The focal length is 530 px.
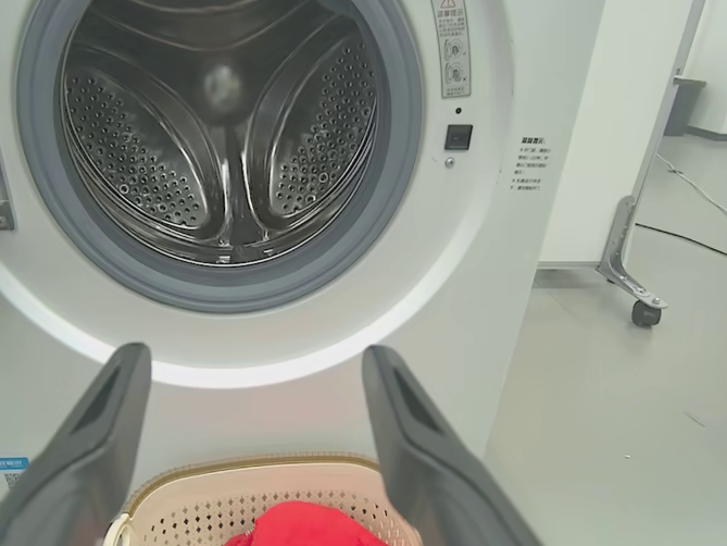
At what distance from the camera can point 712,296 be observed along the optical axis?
4.228ft

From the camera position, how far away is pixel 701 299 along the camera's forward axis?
1.27 m

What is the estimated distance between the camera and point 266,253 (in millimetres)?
466

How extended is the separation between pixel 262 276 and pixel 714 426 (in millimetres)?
780

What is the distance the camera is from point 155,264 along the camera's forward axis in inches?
17.49

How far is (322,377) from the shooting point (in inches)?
20.91

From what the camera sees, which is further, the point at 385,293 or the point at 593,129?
the point at 593,129

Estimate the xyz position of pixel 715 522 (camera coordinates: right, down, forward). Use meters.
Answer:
(0.437, 0.313, 0.714)

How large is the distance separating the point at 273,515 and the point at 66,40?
42.6cm

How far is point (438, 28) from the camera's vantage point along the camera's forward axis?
41.8cm

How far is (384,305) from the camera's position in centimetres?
50.1

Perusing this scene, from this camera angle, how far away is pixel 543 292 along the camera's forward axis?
123.4 centimetres

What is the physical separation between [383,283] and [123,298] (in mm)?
236

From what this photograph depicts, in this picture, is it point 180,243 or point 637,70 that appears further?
point 637,70

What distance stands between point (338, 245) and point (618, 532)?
1.722ft

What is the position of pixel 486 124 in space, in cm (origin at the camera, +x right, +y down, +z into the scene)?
(9.5, -11.7, 45.4)

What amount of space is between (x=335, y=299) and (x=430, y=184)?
0.430 feet

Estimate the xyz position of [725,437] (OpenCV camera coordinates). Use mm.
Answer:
(535, 248, 866)

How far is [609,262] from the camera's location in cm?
125.6

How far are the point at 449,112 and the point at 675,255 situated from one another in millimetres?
1258
